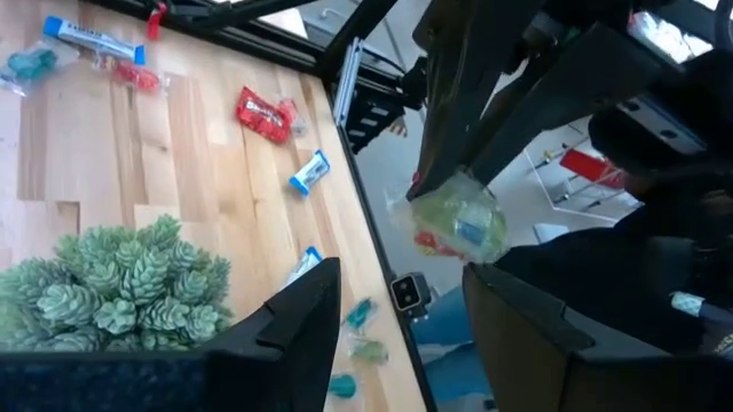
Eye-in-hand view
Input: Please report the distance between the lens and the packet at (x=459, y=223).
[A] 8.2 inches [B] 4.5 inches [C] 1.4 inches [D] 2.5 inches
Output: B
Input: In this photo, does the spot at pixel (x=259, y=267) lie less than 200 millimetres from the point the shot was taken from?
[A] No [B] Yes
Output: A
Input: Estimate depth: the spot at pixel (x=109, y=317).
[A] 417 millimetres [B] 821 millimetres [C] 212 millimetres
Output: C
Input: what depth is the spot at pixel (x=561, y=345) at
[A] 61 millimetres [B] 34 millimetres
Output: A
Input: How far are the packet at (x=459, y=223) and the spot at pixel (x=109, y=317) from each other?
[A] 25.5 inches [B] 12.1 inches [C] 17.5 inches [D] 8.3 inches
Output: D
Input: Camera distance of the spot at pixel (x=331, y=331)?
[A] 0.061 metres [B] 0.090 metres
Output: B
